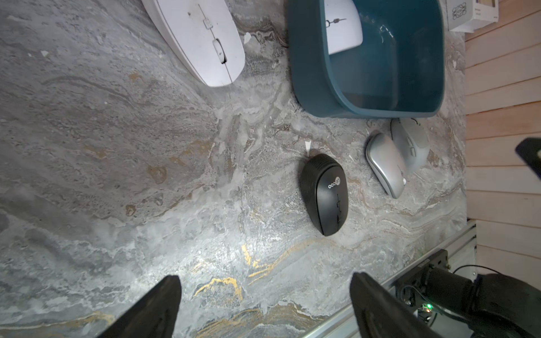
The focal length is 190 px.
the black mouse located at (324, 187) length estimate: 92 mm
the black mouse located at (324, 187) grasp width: 54 mm
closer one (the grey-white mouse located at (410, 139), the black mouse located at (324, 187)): the black mouse
